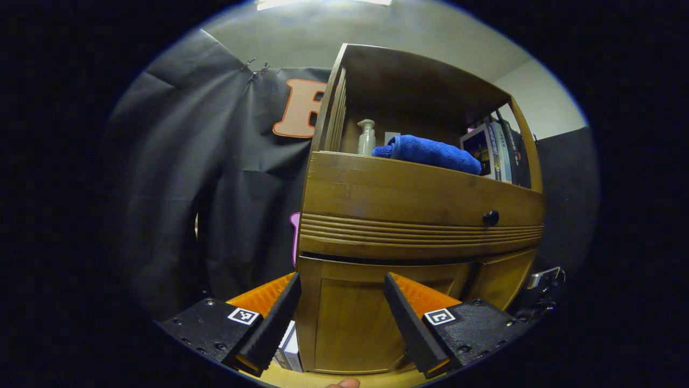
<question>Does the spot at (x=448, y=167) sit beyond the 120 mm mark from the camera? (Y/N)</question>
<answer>Y.</answer>
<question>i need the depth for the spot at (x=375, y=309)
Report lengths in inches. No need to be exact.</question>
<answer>8 in.</answer>
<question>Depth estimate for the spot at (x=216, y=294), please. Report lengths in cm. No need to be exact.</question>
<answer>38 cm.</answer>
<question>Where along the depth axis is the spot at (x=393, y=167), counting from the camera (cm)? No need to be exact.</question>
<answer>20 cm.</answer>
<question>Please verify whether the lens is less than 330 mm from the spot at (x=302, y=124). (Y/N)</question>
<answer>N.</answer>
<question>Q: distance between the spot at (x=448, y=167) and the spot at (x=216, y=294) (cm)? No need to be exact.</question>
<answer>77 cm.</answer>
